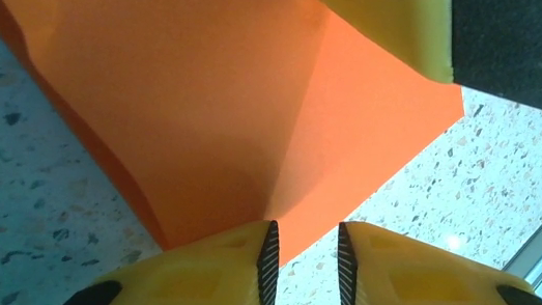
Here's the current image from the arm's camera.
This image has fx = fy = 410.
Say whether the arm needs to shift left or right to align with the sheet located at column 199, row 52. Should be left.
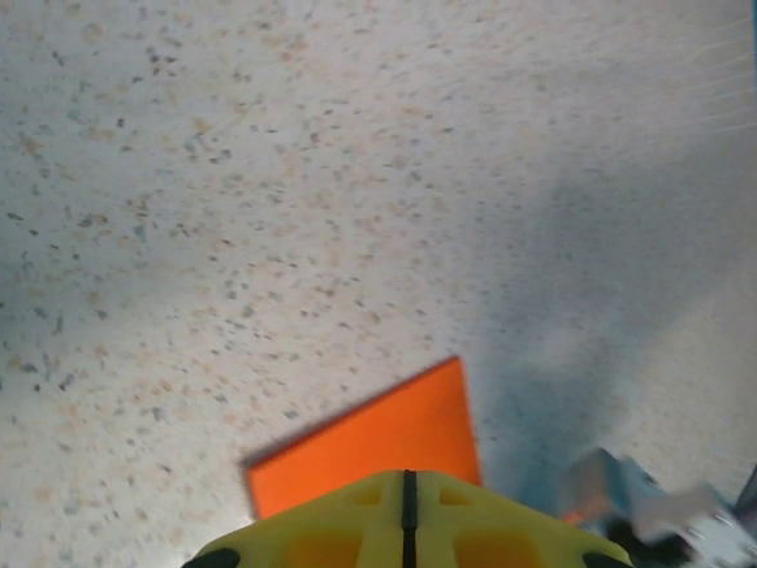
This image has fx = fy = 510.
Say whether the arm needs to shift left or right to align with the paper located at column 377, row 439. Should be left.
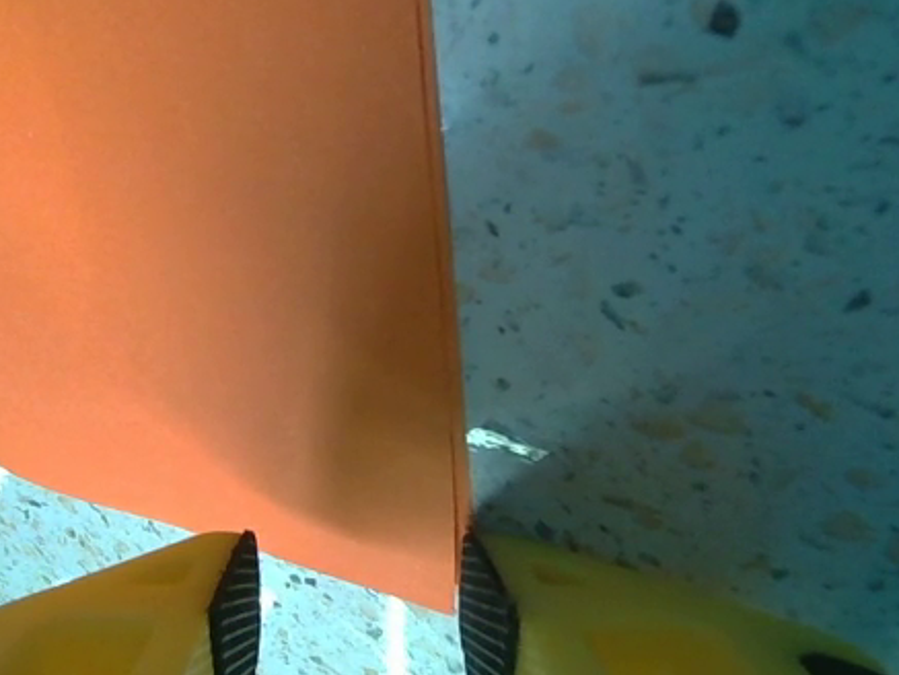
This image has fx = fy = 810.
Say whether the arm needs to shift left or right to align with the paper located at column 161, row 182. Should be left.
